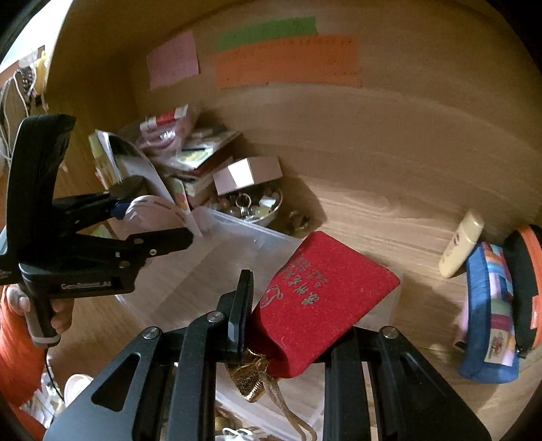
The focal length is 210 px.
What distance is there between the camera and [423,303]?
0.20 meters

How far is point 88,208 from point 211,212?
0.511 feet

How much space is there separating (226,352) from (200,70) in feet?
1.19

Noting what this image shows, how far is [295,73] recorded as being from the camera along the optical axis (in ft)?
0.68

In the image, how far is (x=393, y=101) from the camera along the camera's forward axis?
0.17m

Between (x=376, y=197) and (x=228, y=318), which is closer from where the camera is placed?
(x=228, y=318)

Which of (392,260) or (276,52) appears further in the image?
(392,260)

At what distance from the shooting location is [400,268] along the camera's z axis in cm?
24.5

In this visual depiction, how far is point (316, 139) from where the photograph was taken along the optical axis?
25.4cm

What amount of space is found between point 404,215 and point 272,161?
20.6 centimetres

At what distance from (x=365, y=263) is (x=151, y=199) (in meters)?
0.16

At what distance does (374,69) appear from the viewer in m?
0.16

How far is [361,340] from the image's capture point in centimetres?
6.9

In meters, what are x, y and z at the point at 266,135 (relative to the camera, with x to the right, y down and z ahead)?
(-0.002, -0.132, 0.287)

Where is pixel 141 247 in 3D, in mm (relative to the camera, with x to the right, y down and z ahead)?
(-85, 14, 123)

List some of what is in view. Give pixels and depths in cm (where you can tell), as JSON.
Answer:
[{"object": "blue patterned case", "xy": [491, 312]}, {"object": "orange-black case", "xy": [528, 284]}, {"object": "red velvet pouch", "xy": [321, 292], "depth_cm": 8.5}, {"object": "cream tube", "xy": [461, 244]}]

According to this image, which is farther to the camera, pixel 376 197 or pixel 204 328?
pixel 376 197

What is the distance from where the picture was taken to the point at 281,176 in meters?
0.31
